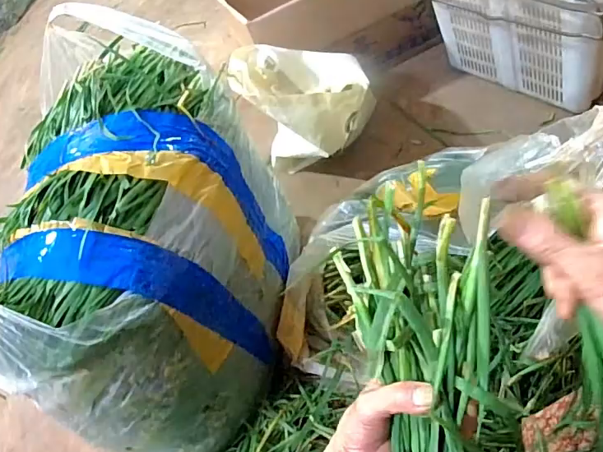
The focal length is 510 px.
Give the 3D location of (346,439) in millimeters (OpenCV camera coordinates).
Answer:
(31, 158, 352)

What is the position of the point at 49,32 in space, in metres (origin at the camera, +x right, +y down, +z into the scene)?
(-0.363, -0.283, 0.620)

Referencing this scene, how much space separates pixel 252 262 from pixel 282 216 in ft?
0.51

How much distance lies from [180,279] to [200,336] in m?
0.09

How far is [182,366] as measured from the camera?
23.59 inches

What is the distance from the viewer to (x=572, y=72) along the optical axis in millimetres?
922

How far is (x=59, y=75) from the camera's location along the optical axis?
694mm

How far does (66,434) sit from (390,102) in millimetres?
1130

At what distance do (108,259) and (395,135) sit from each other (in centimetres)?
79.0

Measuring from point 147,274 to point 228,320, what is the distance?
171mm

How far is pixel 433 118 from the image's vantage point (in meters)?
1.14

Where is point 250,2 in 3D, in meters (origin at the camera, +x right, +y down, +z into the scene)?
(-0.147, -0.590, 1.240)

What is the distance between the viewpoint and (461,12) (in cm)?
102.7

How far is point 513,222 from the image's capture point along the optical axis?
0.820 ft

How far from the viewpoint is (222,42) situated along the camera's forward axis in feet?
5.76

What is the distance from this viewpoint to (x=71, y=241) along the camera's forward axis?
0.56m

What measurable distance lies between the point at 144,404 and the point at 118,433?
0.09m

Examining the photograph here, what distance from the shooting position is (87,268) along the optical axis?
1.698 feet
